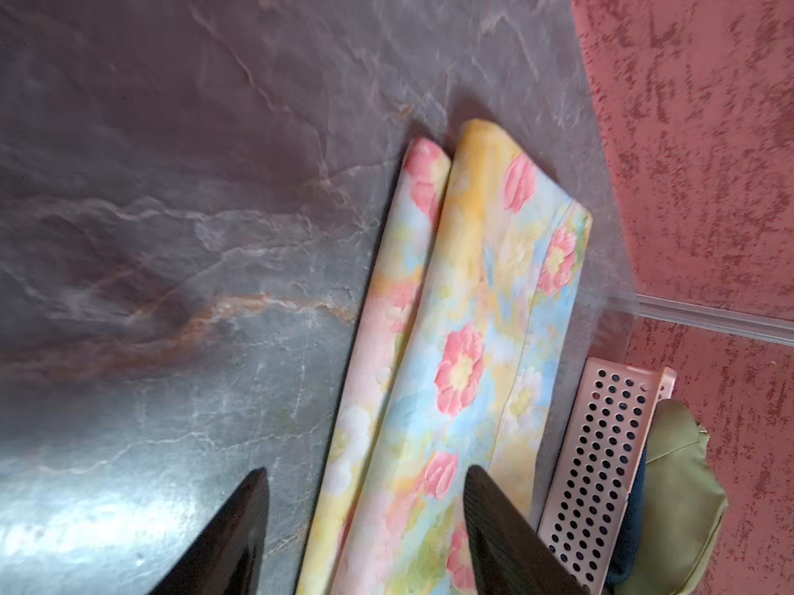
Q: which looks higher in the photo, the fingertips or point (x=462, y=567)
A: In the photo, the fingertips appear higher than point (x=462, y=567).
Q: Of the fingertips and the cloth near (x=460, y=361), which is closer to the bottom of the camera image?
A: The fingertips are closer to the bottom edge than the cloth near (x=460, y=361).
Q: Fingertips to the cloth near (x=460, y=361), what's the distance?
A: The fingertips are 97 millimeters from the cloth near (x=460, y=361).
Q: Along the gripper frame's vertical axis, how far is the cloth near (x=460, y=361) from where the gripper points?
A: For the arm to point straight at the cloth near (x=460, y=361), its up/down shift in the gripper's own frame is 21 millimeters down.
